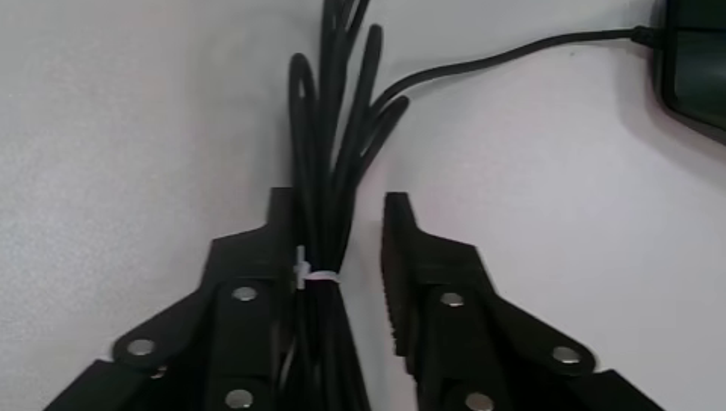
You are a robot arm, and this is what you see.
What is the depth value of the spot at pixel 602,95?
21.0cm
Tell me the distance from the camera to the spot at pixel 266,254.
12.2cm
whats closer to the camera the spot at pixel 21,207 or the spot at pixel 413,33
The spot at pixel 21,207
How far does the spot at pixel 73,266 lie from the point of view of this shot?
16.6cm
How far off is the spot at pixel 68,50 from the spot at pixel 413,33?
10.0cm
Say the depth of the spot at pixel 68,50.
17.7cm
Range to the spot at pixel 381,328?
18.4cm
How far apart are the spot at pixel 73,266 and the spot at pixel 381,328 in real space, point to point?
8.5cm
